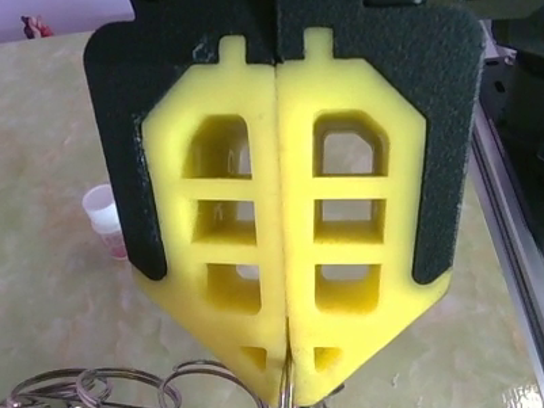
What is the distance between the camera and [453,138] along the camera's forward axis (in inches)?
2.87

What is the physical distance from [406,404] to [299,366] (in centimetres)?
21.3

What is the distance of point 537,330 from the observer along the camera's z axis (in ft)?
1.005

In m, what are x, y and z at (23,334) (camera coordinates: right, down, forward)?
(-0.165, 0.086, 0.349)

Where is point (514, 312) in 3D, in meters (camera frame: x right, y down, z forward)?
(0.143, 0.064, 0.307)

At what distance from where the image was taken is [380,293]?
0.278 feet

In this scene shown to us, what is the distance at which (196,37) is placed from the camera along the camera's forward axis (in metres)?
0.073

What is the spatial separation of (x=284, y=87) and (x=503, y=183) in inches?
13.56

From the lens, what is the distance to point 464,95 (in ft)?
0.231

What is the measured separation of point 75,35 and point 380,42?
0.651m

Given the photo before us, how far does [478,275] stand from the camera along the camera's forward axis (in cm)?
32.8

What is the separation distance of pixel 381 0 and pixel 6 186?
18.25 inches

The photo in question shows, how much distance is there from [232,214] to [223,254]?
0.011 meters

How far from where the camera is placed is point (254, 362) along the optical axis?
93 millimetres

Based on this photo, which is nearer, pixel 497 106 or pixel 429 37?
pixel 429 37

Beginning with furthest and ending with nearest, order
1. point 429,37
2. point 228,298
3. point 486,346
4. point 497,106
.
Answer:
point 497,106 → point 486,346 → point 228,298 → point 429,37

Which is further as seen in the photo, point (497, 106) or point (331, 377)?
point (497, 106)

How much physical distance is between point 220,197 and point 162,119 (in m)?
0.014

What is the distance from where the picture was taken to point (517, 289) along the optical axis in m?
0.333

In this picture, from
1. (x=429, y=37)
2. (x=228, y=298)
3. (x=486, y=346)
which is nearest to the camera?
(x=429, y=37)

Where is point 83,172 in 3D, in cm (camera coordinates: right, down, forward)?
(-16.1, -2.6, 45.9)

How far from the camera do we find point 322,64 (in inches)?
2.77

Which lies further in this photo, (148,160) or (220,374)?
(220,374)
